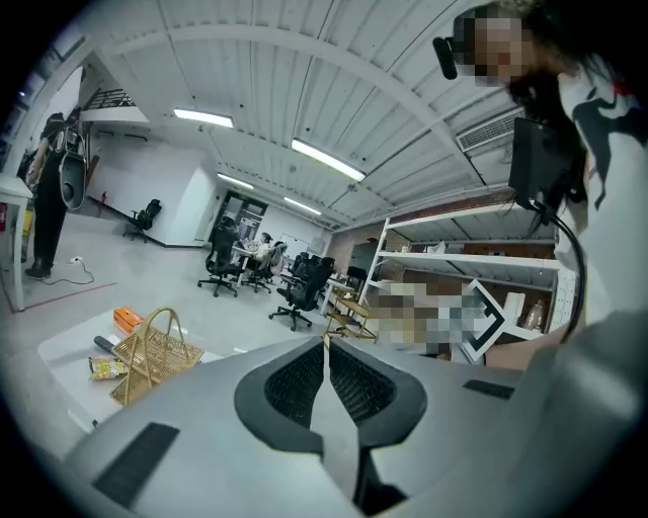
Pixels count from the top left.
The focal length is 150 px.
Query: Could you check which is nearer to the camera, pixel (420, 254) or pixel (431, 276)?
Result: Pixel (420, 254)
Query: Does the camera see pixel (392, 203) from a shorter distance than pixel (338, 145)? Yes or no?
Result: No
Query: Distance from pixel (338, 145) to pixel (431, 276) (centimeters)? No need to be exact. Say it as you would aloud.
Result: Two hundred forty centimetres
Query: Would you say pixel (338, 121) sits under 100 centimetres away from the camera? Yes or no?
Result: No
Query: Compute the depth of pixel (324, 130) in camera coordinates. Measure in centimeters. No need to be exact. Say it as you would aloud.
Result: One hundred eighty-four centimetres
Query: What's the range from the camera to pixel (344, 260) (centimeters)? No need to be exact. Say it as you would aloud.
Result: Four hundred fifty-seven centimetres
